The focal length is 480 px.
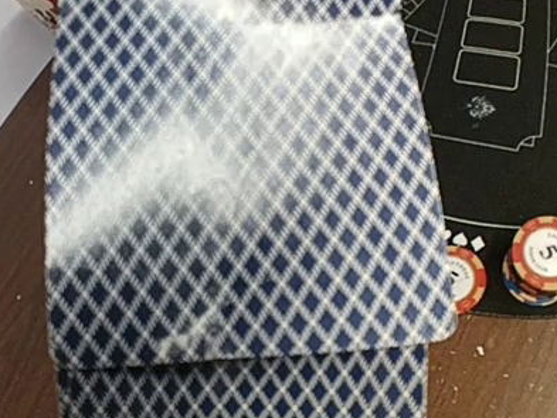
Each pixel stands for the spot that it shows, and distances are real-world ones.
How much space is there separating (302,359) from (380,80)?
0.144 ft

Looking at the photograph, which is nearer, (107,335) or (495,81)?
(107,335)

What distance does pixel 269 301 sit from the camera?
0.218 ft

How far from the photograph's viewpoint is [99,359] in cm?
6.3

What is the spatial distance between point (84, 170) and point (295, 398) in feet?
0.149

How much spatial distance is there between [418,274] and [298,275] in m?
0.018

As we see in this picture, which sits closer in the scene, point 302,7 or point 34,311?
point 302,7

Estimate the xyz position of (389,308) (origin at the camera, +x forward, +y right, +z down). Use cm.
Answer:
(6.7, 1.6, 1.4)

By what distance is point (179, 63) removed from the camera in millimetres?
69

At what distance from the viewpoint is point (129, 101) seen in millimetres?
68

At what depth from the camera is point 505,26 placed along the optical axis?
12.59 inches

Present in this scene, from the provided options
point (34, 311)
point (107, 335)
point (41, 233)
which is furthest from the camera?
point (41, 233)

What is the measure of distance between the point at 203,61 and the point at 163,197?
2.1 cm

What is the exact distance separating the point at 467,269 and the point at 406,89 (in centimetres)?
20.1

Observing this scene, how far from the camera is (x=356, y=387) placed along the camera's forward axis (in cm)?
6.4

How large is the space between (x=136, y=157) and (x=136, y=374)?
1.26 inches

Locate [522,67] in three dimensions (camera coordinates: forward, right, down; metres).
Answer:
(0.298, 0.173, -0.099)

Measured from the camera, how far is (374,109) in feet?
0.234

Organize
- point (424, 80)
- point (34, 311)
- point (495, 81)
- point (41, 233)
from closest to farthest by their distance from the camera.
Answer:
1. point (495, 81)
2. point (424, 80)
3. point (34, 311)
4. point (41, 233)

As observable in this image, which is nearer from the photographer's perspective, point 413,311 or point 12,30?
point 413,311

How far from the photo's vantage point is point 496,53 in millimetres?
310

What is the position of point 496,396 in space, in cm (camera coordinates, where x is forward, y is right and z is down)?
(21.5, 11.3, 9.5)

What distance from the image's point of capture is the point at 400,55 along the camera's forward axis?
2.87 inches
